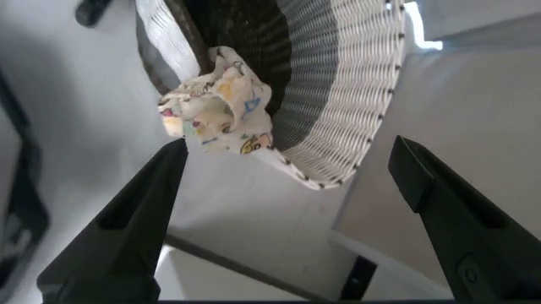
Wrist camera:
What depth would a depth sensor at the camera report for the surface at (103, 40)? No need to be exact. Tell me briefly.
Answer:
It's about 0.61m away.
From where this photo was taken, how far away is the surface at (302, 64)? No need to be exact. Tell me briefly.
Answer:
The depth is 0.61m.
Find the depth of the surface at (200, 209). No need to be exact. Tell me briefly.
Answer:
Depth: 0.79m.
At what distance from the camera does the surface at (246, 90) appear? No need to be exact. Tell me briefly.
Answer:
Maybe 0.23m.
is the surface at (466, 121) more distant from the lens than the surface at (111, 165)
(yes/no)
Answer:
yes
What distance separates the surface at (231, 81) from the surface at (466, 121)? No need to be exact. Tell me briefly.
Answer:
~0.93m
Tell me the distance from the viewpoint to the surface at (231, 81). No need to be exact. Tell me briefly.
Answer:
About 0.22m from the camera.
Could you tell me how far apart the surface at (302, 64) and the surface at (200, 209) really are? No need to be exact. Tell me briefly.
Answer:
Best guess: 0.48m.
